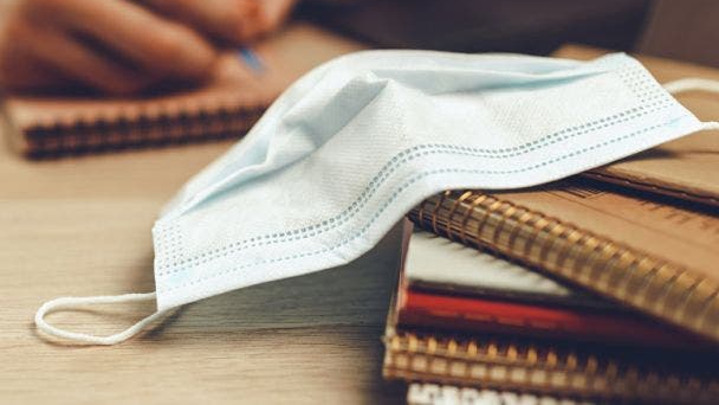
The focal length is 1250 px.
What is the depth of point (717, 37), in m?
0.46
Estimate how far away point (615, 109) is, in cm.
36.0
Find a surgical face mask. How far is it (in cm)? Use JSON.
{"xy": [396, 158], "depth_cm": 34.8}
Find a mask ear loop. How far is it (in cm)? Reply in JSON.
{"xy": [94, 302], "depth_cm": 35.9}
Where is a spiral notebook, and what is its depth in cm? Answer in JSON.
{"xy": [170, 108], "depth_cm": 45.3}
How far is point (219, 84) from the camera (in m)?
0.47
